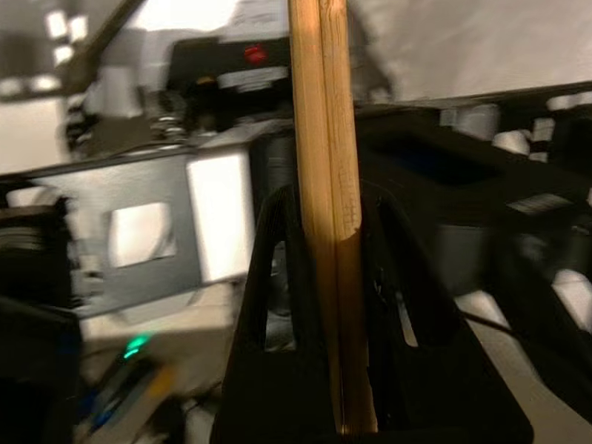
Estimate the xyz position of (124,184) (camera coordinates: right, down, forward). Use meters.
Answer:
(-0.154, -0.033, 0.428)

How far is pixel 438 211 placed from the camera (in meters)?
0.32

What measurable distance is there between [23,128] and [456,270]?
0.84 m

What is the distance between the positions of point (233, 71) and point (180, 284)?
374 millimetres

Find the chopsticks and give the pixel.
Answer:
[322, 136]

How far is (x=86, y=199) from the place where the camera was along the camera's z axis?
419mm

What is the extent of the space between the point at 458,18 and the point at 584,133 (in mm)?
697

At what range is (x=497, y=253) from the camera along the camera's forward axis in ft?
1.02

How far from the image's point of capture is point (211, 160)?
17.74 inches

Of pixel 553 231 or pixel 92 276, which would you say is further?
pixel 92 276

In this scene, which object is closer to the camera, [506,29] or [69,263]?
[69,263]

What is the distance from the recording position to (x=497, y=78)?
4.167ft

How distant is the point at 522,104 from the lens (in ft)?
1.89

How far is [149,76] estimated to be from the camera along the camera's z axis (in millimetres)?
671

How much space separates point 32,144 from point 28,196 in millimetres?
550

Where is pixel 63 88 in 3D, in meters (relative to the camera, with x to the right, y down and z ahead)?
(-0.420, -0.239, 0.860)

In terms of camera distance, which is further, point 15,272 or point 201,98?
point 201,98

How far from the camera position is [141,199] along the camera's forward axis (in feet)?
1.44
